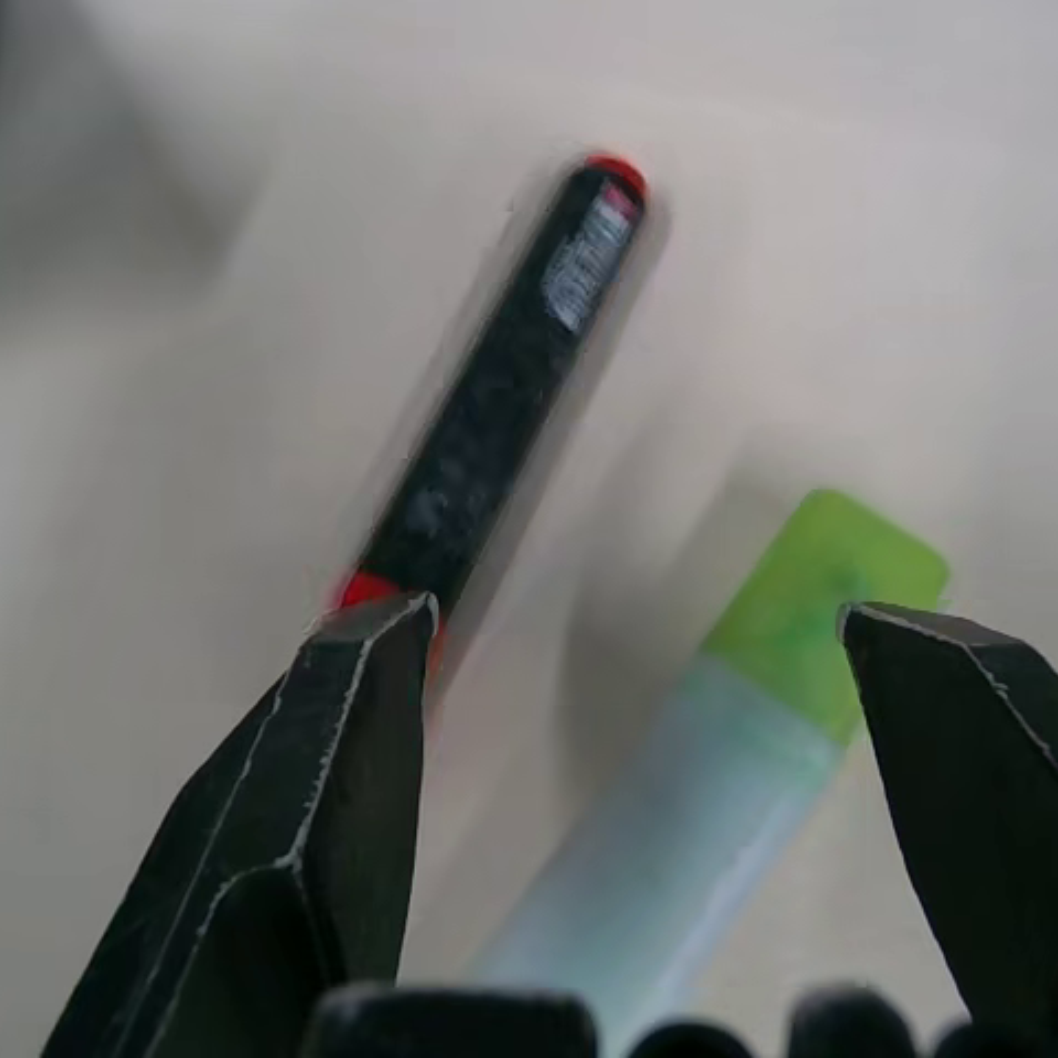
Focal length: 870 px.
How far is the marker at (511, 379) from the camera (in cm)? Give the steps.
True span ≈ 1.8 cm
Endpoints: (466, 357), (555, 401)
Apparent span = √((555 - 466)² + (401 - 357)²) = 99 px
Distance = focal length · true span / apparent span = 870 · 1.8 / 99 = 15.8 cm
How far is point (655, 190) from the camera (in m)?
0.191
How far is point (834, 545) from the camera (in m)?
0.153
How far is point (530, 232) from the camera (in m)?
0.187
